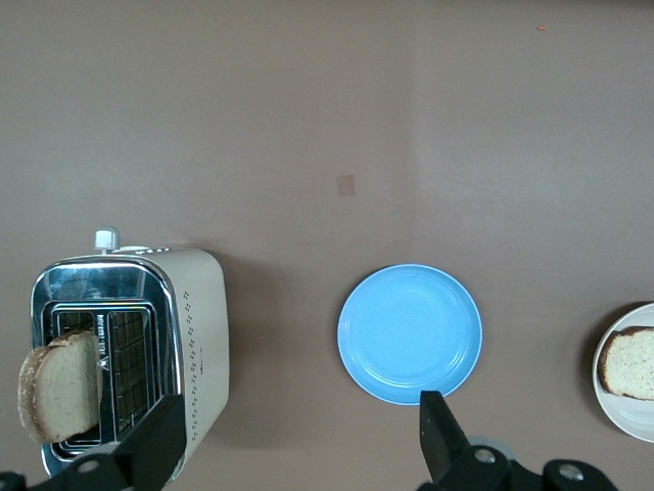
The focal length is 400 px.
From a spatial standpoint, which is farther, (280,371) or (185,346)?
(280,371)

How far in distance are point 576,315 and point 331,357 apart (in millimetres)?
355

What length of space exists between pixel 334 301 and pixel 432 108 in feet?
1.00

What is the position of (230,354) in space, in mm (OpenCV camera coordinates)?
(-147, 154, 582)

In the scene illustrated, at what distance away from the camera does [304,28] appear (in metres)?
0.55

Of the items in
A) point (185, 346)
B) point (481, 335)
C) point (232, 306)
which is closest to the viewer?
point (185, 346)

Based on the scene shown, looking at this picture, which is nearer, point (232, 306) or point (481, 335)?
point (481, 335)

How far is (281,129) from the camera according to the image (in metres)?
0.56

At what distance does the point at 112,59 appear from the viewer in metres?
0.56

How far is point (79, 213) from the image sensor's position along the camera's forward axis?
22.79 inches

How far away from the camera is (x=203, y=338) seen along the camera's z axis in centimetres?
46.8

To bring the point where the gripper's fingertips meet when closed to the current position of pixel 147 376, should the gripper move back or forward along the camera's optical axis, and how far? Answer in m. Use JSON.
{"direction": "forward", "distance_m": 0.237}

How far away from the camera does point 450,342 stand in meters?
0.56

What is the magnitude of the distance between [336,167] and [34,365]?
1.347 feet

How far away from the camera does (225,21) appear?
0.55 m

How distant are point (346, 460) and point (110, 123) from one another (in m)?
0.60

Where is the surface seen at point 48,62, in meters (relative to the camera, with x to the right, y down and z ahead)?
(-0.406, -0.269, 0.565)

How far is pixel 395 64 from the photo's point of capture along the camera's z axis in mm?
547

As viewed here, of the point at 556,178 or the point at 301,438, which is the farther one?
the point at 301,438

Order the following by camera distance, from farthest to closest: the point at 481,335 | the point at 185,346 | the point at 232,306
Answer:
the point at 232,306
the point at 481,335
the point at 185,346

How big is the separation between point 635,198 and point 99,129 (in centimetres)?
76.6

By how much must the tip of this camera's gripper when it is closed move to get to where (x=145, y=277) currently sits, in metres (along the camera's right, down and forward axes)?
(-0.174, -0.034, 0.229)

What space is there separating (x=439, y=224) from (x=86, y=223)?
51.5cm

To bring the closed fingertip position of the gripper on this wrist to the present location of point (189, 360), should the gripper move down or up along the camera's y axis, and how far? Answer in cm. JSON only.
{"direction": "down", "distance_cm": 5.6}

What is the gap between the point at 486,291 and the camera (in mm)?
562

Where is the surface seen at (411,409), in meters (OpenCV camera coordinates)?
(0.118, 0.234, 0.577)

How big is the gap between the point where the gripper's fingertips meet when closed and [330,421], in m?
0.46
